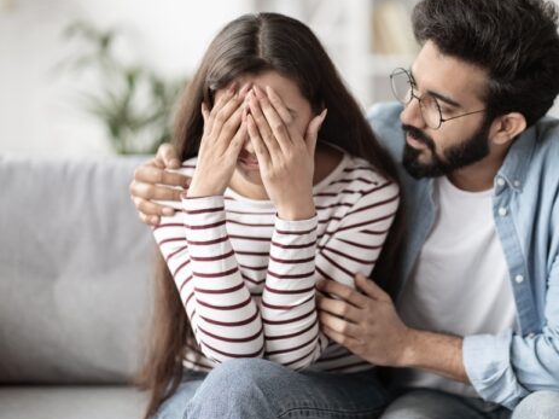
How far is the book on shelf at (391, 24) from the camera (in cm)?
436.7
